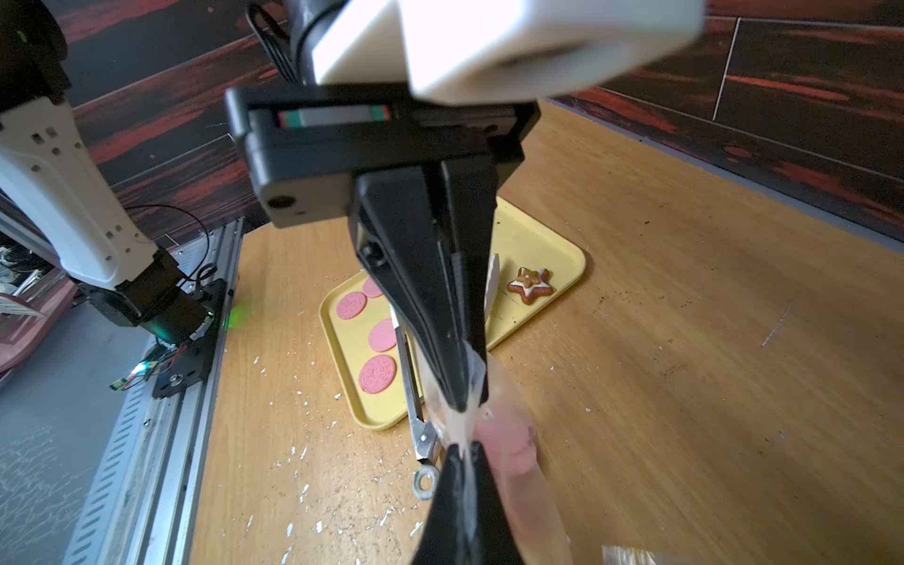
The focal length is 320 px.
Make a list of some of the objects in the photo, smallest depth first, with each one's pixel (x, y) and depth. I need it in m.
- metal tongs: [424, 437]; 0.264 m
- pink round slice: [378, 373]; 0.352 m
- pink round slice: [382, 338]; 0.382 m
- pink round slice: [351, 304]; 0.434 m

